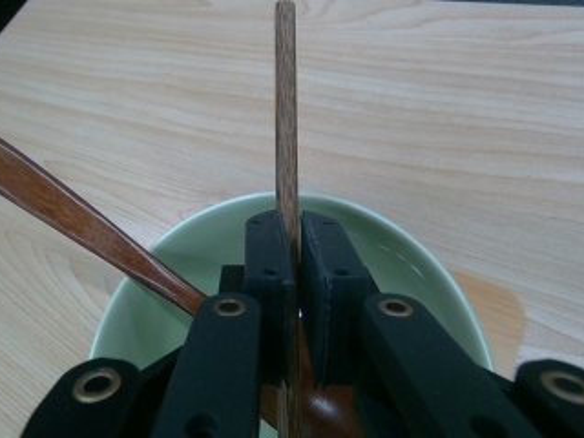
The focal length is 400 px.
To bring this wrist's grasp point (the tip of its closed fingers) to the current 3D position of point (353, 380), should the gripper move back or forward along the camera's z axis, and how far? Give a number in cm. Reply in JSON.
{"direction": "back", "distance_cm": 3.1}

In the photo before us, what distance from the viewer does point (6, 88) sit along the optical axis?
31.5 centimetres

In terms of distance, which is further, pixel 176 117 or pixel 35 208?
pixel 176 117

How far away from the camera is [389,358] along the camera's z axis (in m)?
0.062

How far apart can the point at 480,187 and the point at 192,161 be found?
160 mm

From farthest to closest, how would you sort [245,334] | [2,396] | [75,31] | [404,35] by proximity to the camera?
[75,31]
[404,35]
[2,396]
[245,334]

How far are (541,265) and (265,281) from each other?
0.153 metres

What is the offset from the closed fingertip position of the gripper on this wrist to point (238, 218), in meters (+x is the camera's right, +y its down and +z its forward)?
(-0.019, -0.007, 0.034)

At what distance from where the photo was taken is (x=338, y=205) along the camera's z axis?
12.9 centimetres

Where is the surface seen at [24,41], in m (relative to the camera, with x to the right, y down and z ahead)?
(-0.246, -0.164, 0.341)

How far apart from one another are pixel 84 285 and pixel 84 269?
0.010 meters

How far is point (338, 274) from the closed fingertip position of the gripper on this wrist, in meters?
0.035

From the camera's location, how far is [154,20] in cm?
31.2

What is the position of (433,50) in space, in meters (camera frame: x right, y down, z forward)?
(0.084, -0.101, 0.243)

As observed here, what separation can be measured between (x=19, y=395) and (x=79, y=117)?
0.622 ft

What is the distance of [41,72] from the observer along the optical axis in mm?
315

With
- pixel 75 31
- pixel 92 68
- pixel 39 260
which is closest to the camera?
pixel 39 260

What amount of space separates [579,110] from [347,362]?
200mm

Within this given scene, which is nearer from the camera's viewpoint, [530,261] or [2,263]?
[530,261]

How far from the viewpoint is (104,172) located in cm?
25.2

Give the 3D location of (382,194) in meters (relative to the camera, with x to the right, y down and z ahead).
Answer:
(0.046, -0.013, 0.209)

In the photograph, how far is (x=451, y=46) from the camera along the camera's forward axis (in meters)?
0.242

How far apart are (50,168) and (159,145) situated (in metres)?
0.085

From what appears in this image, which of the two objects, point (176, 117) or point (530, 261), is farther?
point (176, 117)

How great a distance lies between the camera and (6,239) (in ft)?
0.802

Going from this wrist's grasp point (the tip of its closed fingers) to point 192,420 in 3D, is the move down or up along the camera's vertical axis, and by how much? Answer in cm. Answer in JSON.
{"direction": "down", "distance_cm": 1.8}

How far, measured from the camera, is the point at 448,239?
19.3 cm
